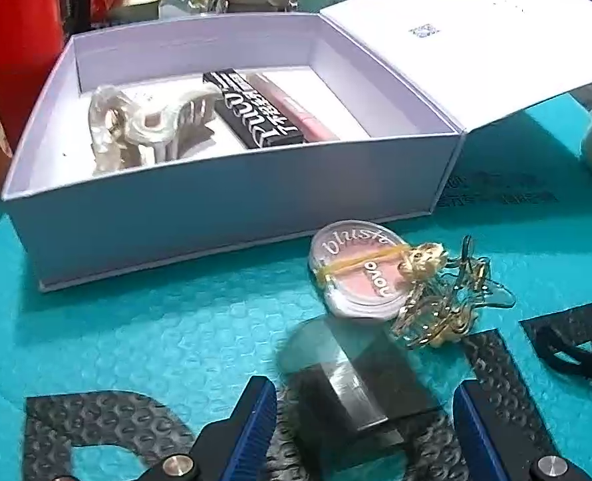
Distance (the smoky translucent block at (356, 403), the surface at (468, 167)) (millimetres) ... 206
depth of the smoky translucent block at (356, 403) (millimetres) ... 151
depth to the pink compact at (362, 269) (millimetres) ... 185
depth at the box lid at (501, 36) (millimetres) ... 236
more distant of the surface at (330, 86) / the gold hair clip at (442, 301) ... surface at (330, 86)
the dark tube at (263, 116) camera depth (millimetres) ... 256
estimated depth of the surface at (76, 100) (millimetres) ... 298
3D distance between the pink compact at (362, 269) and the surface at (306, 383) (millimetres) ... 59
